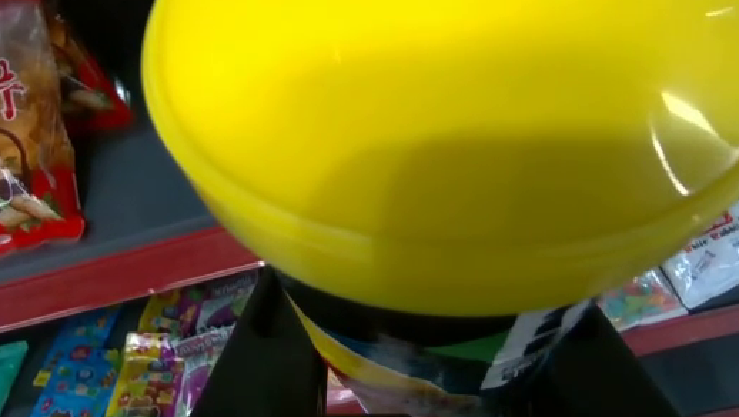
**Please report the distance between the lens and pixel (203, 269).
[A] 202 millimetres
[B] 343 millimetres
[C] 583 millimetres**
B

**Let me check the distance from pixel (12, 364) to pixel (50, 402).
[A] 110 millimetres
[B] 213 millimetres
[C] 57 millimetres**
A

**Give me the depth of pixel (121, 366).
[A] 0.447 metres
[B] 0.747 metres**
B

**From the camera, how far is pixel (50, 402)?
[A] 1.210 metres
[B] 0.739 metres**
B

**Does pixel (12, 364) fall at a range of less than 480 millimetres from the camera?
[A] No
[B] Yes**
A

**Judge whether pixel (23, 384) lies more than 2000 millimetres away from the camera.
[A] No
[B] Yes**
A

